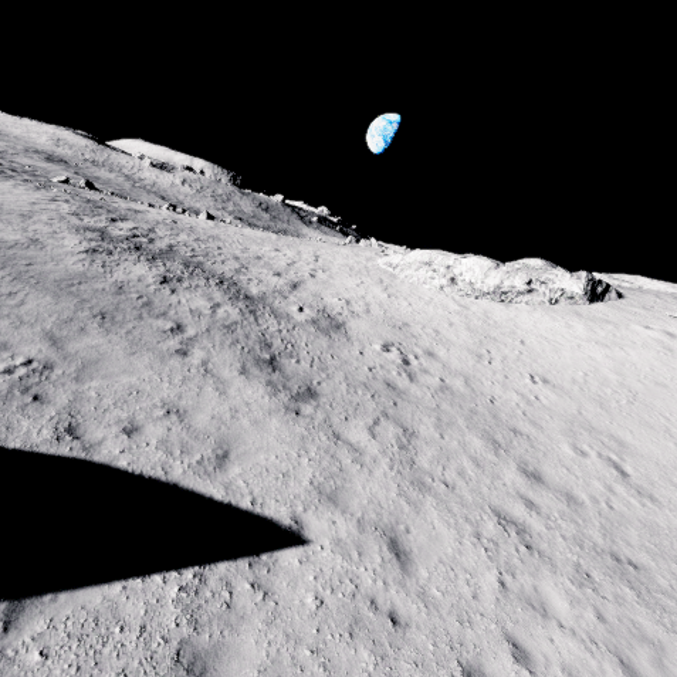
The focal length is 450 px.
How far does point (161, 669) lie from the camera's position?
18.1ft

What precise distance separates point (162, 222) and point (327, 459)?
31623 millimetres

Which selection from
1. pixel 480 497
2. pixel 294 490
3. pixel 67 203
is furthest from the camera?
pixel 67 203

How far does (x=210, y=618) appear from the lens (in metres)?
6.29

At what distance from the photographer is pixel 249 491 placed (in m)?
8.85

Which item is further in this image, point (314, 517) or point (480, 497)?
point (480, 497)

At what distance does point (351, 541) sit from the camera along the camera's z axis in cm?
834

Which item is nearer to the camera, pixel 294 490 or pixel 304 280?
pixel 294 490

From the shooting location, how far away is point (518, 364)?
18981 millimetres

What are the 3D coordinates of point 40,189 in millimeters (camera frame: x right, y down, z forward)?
(-22796, -11340, 35229)

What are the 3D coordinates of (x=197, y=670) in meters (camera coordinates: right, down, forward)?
(-1.76, 4.17, 5.60)

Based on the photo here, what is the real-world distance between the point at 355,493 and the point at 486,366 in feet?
34.1

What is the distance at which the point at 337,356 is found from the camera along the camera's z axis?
1619 centimetres

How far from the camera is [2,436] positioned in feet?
27.2

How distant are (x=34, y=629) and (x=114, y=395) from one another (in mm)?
5538

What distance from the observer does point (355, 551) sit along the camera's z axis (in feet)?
26.7

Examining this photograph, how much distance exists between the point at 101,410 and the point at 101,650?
5.29 meters

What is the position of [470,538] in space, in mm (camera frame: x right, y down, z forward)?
(2717, 4131, 9222)

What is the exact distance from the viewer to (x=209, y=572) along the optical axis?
697 cm

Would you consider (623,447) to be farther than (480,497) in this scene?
Yes

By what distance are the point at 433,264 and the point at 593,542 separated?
22257 millimetres

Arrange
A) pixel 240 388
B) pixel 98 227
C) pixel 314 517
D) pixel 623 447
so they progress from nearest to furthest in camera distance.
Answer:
pixel 314 517
pixel 240 388
pixel 623 447
pixel 98 227

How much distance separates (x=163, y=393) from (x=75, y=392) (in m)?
1.85
